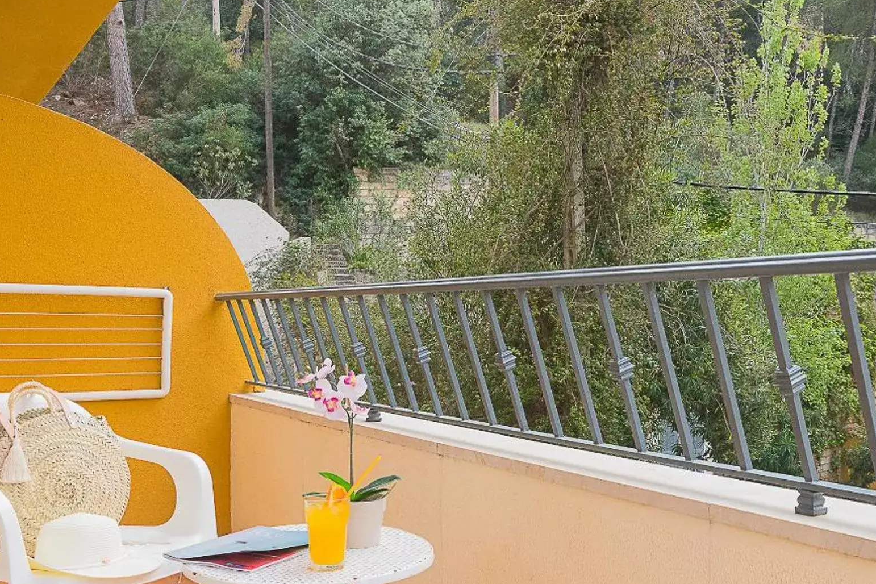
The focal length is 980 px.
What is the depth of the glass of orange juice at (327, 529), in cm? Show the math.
Opposite edges: (327, 491), (333, 570)
True size ≈ 16.0 cm
Size in the image = √((333 − 327)² + (570 − 491)²) = 79 px
Depth = focal length × true size ÷ size in the image = 980 × 16.0 ÷ 79 = 198.5 cm
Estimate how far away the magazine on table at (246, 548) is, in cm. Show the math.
Opposite edges: (180, 561), (305, 526)
True size ≈ 27.4 cm
Size in the image = √((305 − 180)² + (561 − 526)²) = 130 px
Depth = focal length × true size ÷ size in the image = 980 × 27.4 ÷ 130 = 206.6 cm
